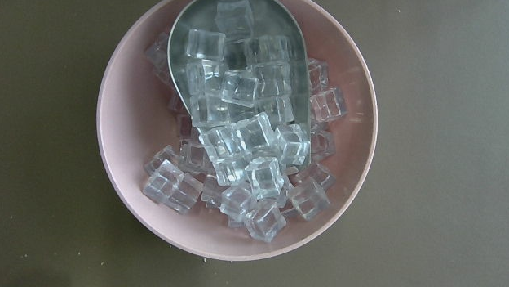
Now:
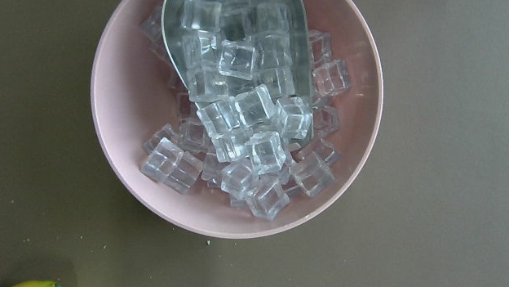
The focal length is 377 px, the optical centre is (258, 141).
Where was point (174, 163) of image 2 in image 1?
[174, 185]
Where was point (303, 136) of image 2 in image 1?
[300, 162]
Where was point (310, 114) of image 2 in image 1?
[308, 142]
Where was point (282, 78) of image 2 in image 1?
[281, 105]
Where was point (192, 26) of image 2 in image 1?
[197, 55]
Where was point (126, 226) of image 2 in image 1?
[124, 243]
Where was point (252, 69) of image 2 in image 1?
[253, 97]
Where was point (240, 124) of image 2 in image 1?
[240, 150]
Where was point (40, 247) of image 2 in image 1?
[37, 263]
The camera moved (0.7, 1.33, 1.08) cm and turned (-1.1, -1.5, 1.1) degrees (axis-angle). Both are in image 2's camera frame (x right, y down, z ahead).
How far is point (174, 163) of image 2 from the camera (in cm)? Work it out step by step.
Same point in image 1: (174, 185)
Lens distortion: small
With the camera's turn undone = (174, 185) rotated by (1.1, 1.5, -1.1) degrees = (185, 179)
Disparity in y = 179 - 163 = 16 px
Pixels from centre = 179 - 141 = 38 px
Depth = (focal length * move down - pixels from centre * move ahead) / disparity = (377 * 1.33 - 38 * 1.08) / 16 = (501.41 - 41.04) / 16 = 460.37 / 16 = 28.8 cm
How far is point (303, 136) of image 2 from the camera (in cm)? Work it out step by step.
Same point in image 1: (300, 162)
Lens distortion: small
With the camera's turn undone = (300, 162) rotated by (1.1, 1.5, -1.1) degrees = (310, 154)
Disparity in y = 154 - 136 = 18 px
Pixels from centre = 154 - 141 = 13 px
Depth = (focal length * move down - pixels from centre * move ahead) / disparity = (377 * 1.33 - 13 * 1.08) / 18 = (501.41 - 14.04) / 18 = 487.37 / 18 = 27.1 cm
